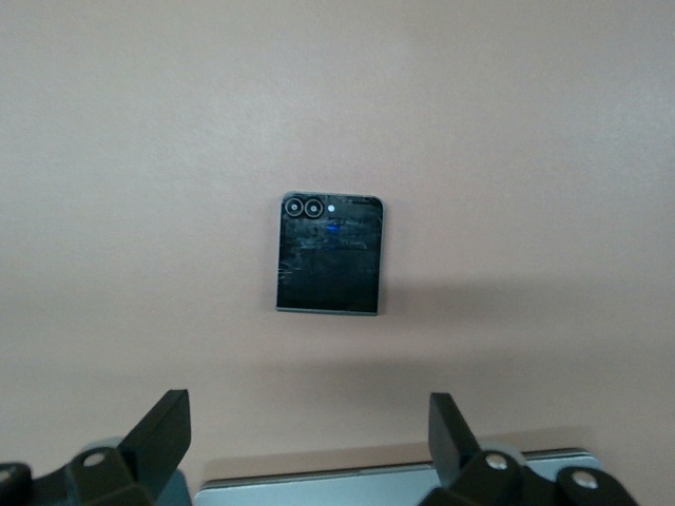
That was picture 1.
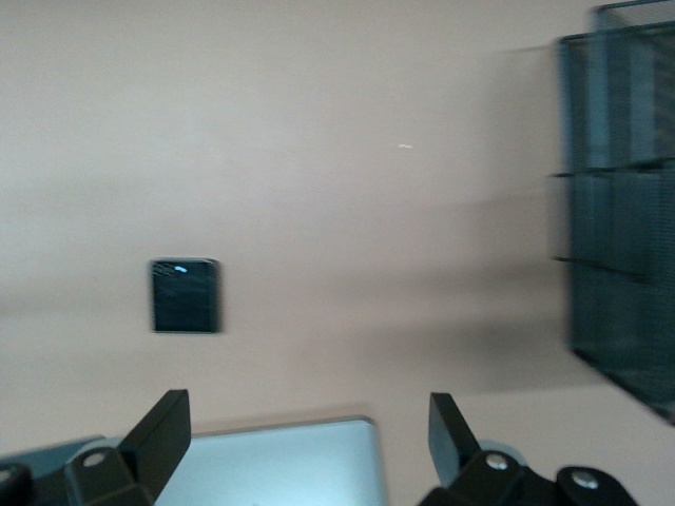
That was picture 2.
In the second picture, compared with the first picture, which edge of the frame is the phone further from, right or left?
Right.
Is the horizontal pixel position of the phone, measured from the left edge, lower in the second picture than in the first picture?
Yes.
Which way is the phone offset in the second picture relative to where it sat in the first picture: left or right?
Left.
